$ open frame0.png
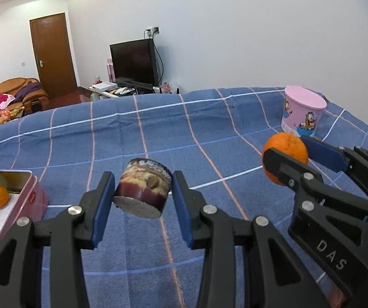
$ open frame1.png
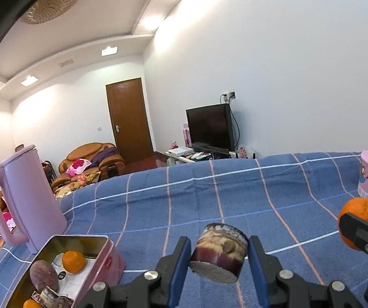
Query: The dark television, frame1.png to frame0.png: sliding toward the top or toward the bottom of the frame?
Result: Toward the top.
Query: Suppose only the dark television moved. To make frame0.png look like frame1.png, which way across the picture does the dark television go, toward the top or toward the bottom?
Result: Toward the bottom.
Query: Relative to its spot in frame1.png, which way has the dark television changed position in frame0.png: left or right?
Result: Left.
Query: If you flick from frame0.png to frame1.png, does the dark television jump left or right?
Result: Right.
